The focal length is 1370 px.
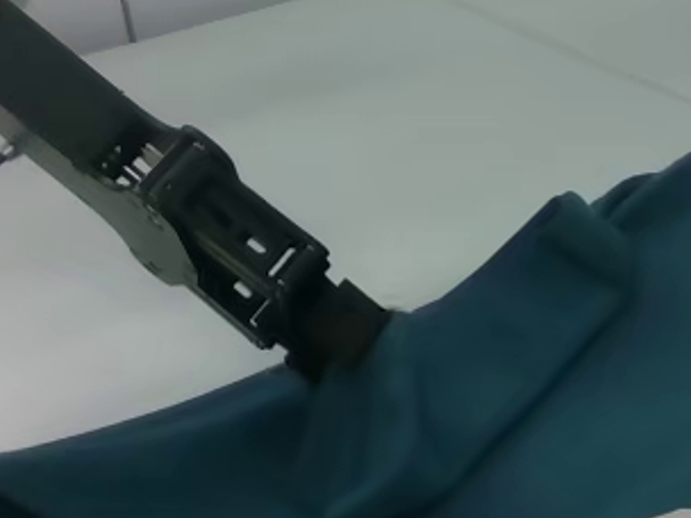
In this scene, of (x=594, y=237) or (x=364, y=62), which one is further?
(x=364, y=62)

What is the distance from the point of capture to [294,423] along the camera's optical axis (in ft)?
1.51

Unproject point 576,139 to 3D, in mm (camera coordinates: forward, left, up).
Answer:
(633, -107, 55)

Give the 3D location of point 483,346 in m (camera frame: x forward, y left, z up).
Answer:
(0.486, -0.049, -0.031)

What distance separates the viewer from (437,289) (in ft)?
1.75

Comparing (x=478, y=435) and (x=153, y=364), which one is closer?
(x=478, y=435)

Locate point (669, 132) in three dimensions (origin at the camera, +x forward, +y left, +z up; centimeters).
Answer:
(62.6, -14.9, 5.8)

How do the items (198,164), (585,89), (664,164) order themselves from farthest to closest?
(585,89)
(664,164)
(198,164)

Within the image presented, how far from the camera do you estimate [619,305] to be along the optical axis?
0.50 meters

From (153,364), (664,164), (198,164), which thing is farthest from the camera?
(664,164)

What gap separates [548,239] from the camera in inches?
20.76

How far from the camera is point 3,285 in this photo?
1.926 ft

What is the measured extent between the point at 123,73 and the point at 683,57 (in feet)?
1.03

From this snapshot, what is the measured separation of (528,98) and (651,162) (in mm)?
99

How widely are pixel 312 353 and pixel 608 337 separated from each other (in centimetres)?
10.6

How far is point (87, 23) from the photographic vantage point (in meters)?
0.84

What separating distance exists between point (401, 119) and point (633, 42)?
0.14 metres

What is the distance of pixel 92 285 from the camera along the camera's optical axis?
576 millimetres

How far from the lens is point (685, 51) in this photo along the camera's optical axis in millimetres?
709

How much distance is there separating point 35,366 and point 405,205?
172 millimetres

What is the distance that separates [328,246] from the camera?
57.7 cm

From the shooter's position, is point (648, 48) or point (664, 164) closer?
point (664, 164)

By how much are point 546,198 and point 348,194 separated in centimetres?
9.1
